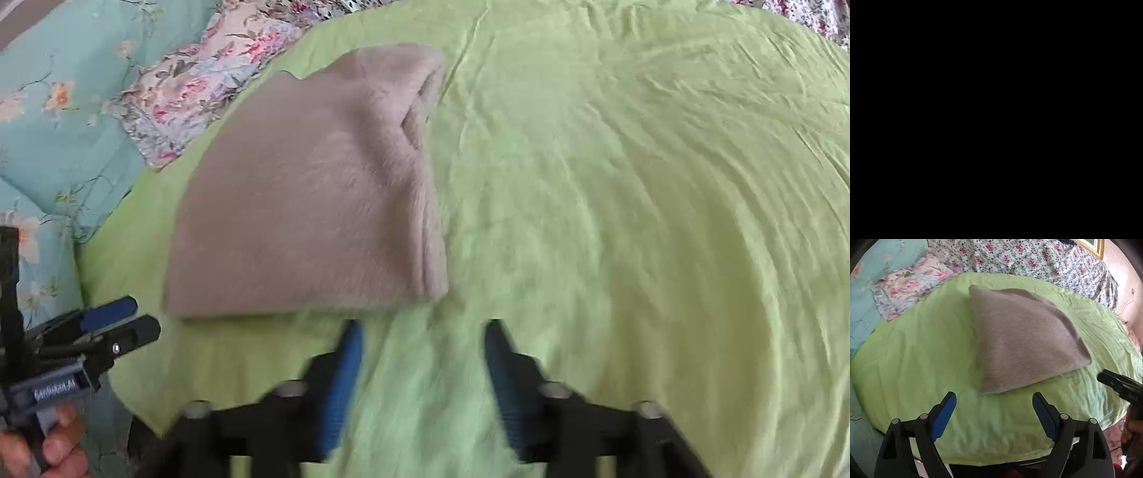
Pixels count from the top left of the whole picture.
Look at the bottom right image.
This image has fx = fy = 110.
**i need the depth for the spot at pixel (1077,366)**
178 millimetres

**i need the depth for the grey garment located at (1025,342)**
178 millimetres

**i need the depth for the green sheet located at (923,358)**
195 millimetres

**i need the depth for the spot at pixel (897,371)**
168 millimetres

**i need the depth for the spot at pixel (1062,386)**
180 millimetres

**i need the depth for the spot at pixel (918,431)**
52 millimetres

